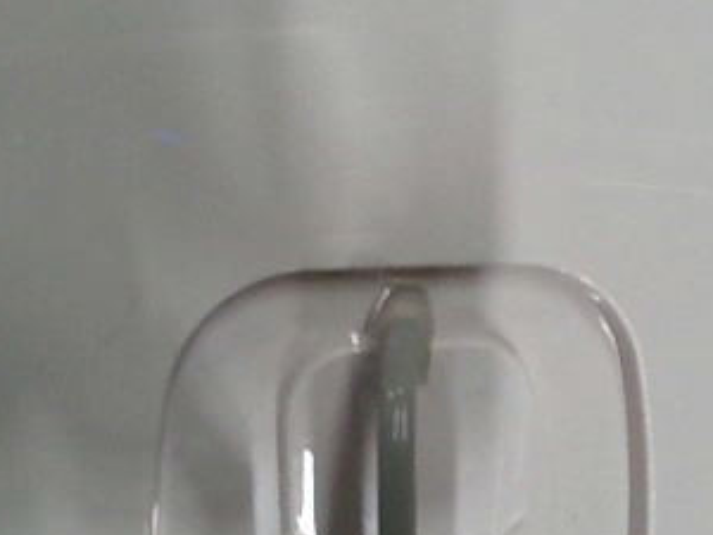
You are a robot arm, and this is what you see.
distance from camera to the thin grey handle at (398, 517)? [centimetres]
16.8 centimetres
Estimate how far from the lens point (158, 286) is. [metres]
0.163 metres
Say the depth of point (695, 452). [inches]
7.2 inches
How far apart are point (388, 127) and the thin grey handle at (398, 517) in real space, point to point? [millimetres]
71 millimetres
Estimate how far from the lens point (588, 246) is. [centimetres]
17.1 centimetres
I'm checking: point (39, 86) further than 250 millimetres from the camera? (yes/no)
no
